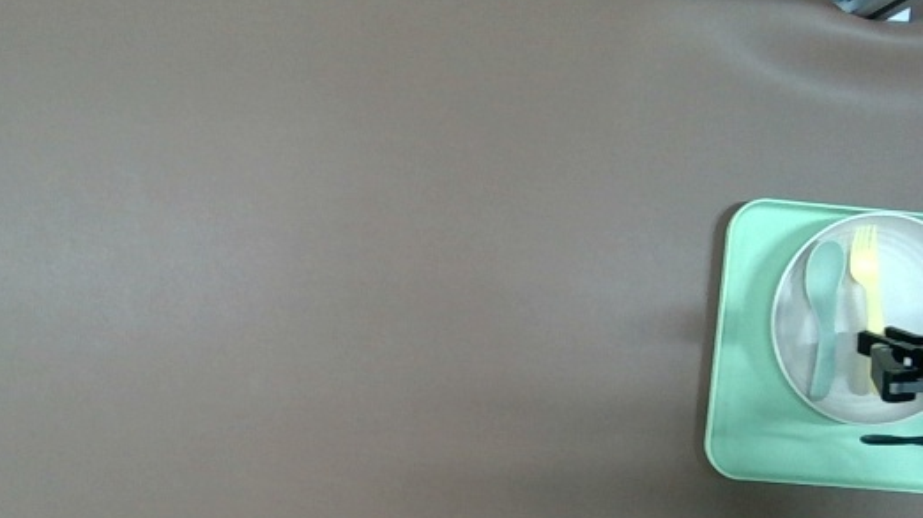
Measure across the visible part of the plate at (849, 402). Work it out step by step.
True size ≈ 18.7 cm
Opposite edges: (846, 220), (846, 421)
Size in the image = 421 - 220 = 201 px
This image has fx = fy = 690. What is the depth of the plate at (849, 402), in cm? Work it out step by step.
Depth = focal length · true size / size in the image = 690 · 18.7 / 201 = 64.2 cm
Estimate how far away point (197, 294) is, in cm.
63.3
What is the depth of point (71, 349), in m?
0.63
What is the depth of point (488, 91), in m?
0.63
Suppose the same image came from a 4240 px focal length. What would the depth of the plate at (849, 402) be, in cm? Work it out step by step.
Depth = focal length · true size / size in the image = 4240 · 18.7 / 201 = 394.5 cm
